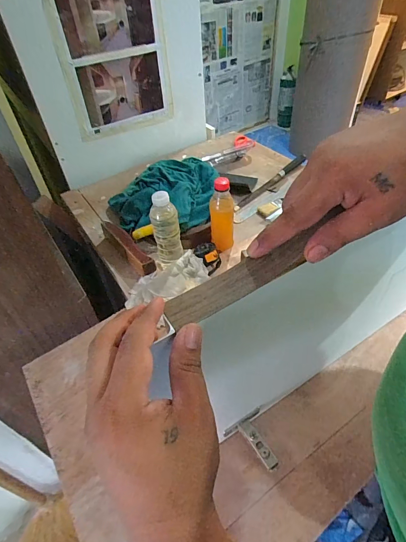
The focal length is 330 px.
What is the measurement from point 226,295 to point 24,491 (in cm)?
96.4

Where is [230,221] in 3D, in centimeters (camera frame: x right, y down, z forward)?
(5.9, -10.8, 70.0)

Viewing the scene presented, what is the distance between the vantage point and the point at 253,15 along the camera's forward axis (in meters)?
2.264

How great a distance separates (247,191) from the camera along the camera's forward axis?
905 mm

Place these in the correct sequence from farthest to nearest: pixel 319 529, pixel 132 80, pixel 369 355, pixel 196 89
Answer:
pixel 196 89
pixel 132 80
pixel 369 355
pixel 319 529

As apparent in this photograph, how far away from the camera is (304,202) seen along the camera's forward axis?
0.231 metres

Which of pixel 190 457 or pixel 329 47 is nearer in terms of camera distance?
pixel 190 457

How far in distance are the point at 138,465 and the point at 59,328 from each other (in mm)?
571

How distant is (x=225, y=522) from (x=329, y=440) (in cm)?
17.6

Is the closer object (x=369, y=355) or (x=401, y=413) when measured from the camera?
(x=401, y=413)

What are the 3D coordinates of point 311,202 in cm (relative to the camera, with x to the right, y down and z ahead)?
(7.7, -4.9, 22.9)

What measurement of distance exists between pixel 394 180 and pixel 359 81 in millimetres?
2500

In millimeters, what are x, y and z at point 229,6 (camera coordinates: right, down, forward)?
(174, -1779, 2114)

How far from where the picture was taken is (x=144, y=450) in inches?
7.41

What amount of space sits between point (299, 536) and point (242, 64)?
2824mm

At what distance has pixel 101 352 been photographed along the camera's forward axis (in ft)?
0.732

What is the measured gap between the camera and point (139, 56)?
90.9 cm

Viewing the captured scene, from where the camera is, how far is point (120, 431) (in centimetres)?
18.8

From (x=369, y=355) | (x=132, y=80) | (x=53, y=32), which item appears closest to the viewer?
(x=369, y=355)

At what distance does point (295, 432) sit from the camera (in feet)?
1.579

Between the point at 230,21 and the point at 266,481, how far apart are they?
104.05 inches

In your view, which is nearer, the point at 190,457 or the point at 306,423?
the point at 190,457

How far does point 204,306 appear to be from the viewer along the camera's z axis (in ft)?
0.820
